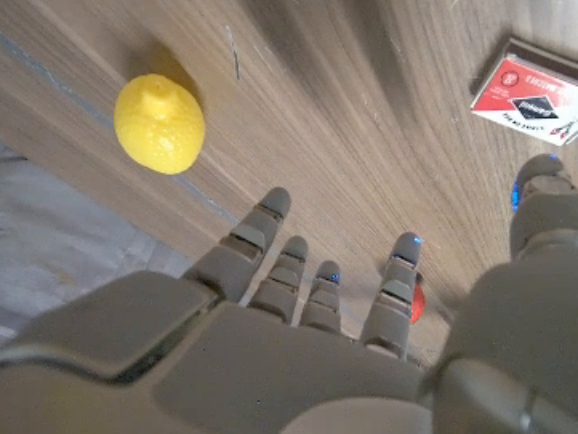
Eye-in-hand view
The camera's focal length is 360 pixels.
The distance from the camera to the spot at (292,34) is 21 centimeters.
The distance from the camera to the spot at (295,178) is 34 centimeters.
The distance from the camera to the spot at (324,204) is 36 centimeters.
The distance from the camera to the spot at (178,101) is 26 centimeters.
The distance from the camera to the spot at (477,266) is 34 centimeters.
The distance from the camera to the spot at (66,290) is 58 centimeters.
